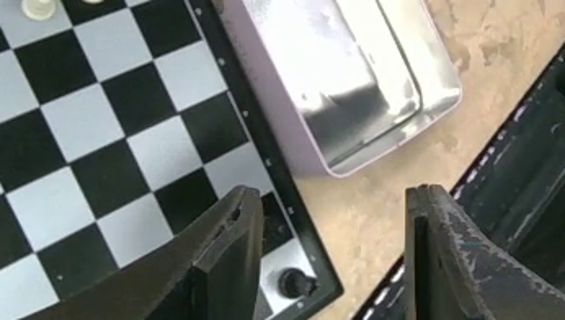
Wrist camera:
(1) Depth of the surface at column 255, row 211 from the viewer, in mm? Roughly is fine. Tell me briefly.
Solution: Approximately 134 mm.
(2) the surface at column 492, row 20 or the surface at column 240, row 231 nearer to camera
Tell me briefly.
Solution: Going with the surface at column 240, row 231.
(3) please estimate depth for the surface at column 40, row 203
Answer in mm. Roughly is fine. Answer in a sentence.
Solution: It's 369 mm away.
(4) I'm trying to figure out if the surface at column 190, row 268 or the surface at column 399, row 221 is closer to the camera. Which? Answer in a sentence.
Solution: The surface at column 190, row 268 is nearer the lens.
(5) What's the z-distance of the surface at column 276, row 271 from the camera, in mm? Roughly is fine. Tell me briefly.
Solution: Looks like 420 mm.
(6) Estimate the true distance between the surface at column 190, row 268 and the surface at column 276, row 271. Answer in mm. Roughly is fine. Tell me briefly.
Solution: Somewhere around 325 mm.
